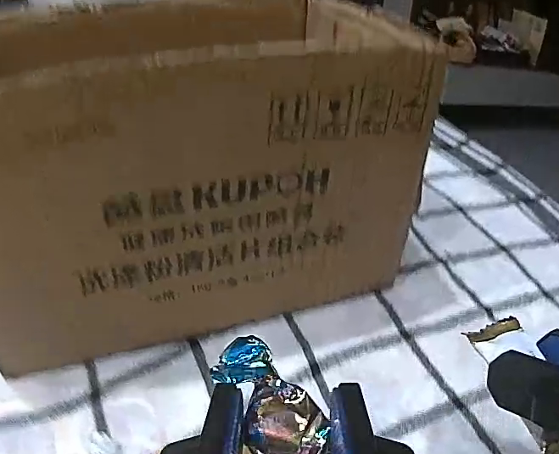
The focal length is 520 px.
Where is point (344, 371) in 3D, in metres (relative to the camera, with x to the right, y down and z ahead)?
(0.034, 0.075, 0.263)

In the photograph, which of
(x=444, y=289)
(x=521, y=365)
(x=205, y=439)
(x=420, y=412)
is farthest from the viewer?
(x=444, y=289)

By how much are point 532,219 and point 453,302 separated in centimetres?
14.9

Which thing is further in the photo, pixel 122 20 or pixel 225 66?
pixel 122 20

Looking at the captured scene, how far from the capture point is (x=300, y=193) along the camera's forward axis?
24.3 cm

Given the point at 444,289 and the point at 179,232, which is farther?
the point at 444,289

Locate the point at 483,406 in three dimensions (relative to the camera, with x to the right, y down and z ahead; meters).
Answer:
(0.107, 0.092, 0.246)

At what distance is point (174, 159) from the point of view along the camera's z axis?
20.6 cm

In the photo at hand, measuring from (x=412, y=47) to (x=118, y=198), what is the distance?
144mm

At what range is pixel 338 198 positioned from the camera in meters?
0.255

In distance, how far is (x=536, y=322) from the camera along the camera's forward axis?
0.302 m

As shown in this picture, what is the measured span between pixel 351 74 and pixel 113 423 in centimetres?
19.2

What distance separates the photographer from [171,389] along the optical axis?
0.245 metres

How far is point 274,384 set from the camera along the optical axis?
0.417 feet

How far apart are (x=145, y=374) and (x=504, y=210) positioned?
32.1 cm

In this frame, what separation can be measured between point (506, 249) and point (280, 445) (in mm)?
307

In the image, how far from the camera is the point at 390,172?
25.9 centimetres

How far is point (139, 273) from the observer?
0.231m

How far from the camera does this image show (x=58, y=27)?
281mm

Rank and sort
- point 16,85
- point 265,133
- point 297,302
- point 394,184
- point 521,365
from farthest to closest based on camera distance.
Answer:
point 297,302 > point 394,184 > point 265,133 > point 16,85 > point 521,365

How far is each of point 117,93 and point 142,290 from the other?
0.097 meters

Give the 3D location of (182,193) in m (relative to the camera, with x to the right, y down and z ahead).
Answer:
(-0.041, -0.014, 0.217)

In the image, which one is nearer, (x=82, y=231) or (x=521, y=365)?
(x=521, y=365)
